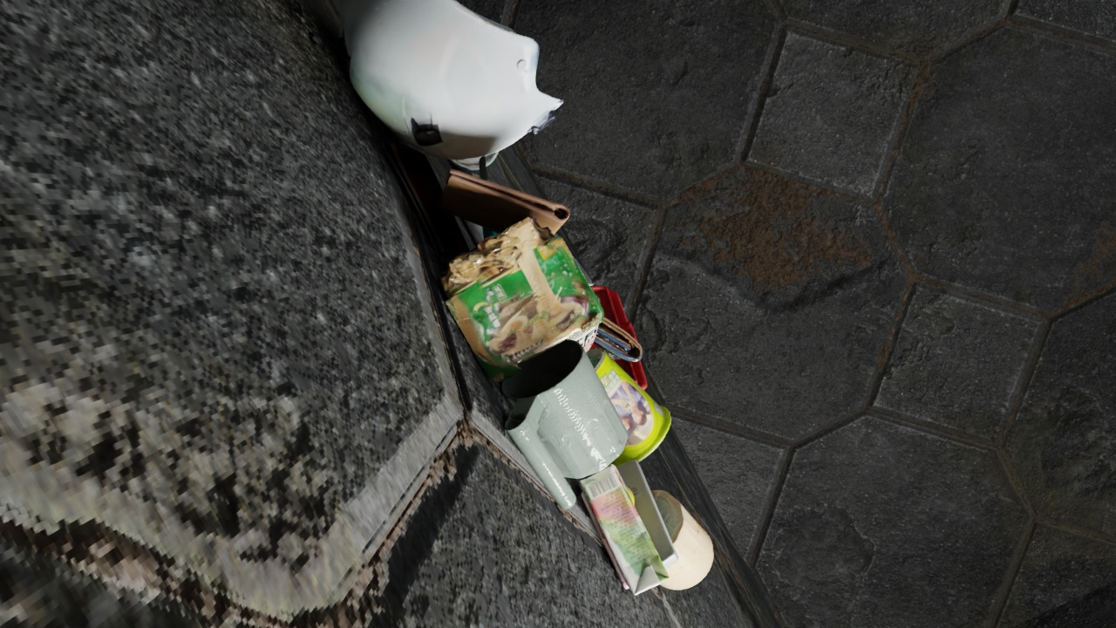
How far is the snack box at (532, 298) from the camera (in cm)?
74.6
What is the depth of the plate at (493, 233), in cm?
110.3
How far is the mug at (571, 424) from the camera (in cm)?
72.4
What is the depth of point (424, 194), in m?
0.789
